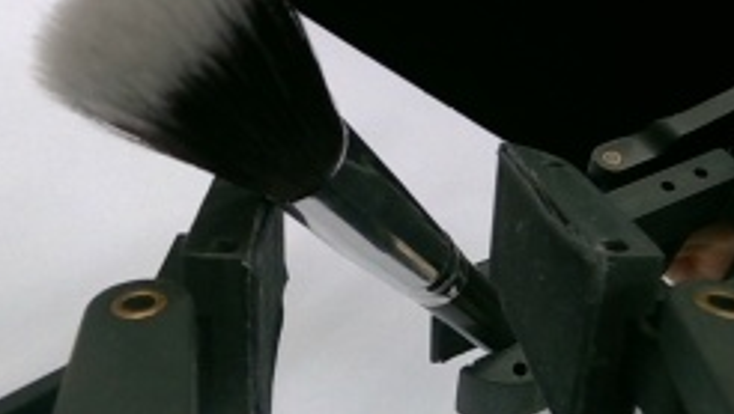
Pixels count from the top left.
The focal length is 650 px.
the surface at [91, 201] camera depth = 28.2 centimeters
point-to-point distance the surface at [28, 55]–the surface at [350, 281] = 22.1 centimeters
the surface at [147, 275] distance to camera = 26.3 centimeters
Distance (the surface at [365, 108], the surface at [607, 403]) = 37.8 centimeters
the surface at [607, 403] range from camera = 8.4 centimeters
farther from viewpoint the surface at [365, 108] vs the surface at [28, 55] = the surface at [365, 108]
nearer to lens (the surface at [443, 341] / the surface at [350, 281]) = the surface at [443, 341]
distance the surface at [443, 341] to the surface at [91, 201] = 19.4 centimeters
